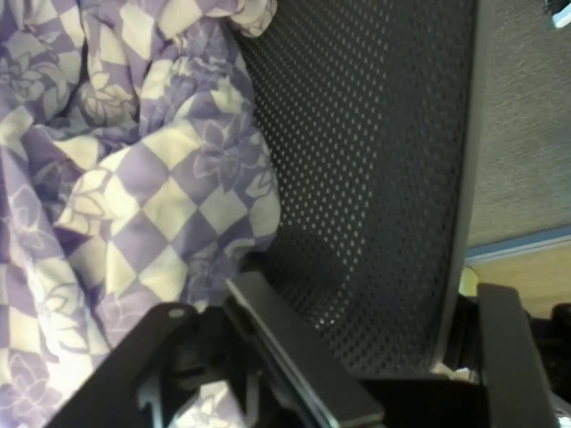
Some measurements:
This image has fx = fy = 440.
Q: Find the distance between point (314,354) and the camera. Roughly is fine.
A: 0.1 metres
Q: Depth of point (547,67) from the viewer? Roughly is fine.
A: 1.2 metres
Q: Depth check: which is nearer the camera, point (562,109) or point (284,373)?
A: point (284,373)
